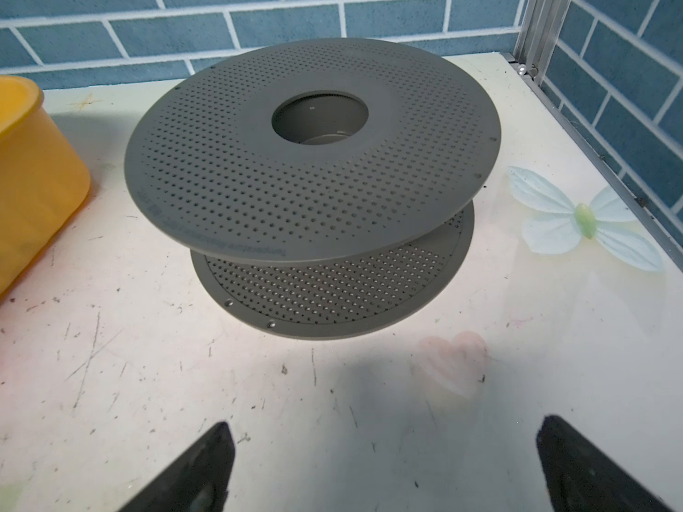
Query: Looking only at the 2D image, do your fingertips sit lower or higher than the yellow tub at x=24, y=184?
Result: The fingertips are lower in the 2D image.
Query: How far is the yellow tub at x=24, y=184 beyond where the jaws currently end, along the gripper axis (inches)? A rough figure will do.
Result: Approx. 5 inches.
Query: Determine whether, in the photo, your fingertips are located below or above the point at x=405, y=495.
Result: In the photo, the fingertips are above the point at x=405, y=495.
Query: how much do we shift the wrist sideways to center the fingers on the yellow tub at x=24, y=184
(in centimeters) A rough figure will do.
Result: I'd say 21 centimeters to the left.
